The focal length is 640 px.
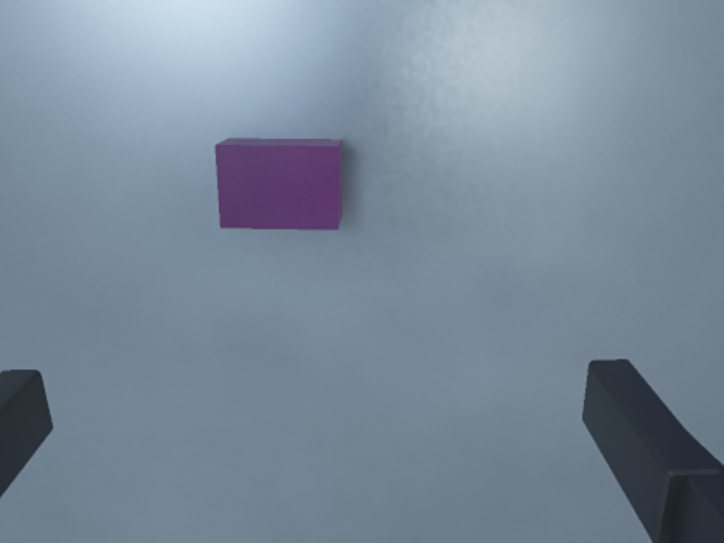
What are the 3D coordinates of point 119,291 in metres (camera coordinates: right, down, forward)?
(-0.080, 0.007, 0.208)

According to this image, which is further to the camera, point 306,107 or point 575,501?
point 575,501

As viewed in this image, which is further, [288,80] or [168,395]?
[168,395]

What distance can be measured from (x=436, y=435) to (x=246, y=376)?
0.069 m

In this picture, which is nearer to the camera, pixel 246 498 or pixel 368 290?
pixel 368 290

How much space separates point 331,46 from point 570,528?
0.186m

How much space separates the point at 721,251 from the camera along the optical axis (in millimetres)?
197

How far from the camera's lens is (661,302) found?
8.00 inches

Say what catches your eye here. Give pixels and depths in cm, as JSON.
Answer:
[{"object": "block", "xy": [279, 183], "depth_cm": 17.9}]

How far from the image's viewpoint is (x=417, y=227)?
19.8cm

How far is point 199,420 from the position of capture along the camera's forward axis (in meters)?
0.223

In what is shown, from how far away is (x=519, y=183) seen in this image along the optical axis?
0.193 meters

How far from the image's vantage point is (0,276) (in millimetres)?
208

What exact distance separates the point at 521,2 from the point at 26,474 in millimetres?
232

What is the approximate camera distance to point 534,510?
0.230 meters

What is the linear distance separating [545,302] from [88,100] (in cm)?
15.4

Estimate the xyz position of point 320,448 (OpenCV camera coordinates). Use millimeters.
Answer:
(-15, 63, 225)

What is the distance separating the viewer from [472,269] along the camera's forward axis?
0.202m
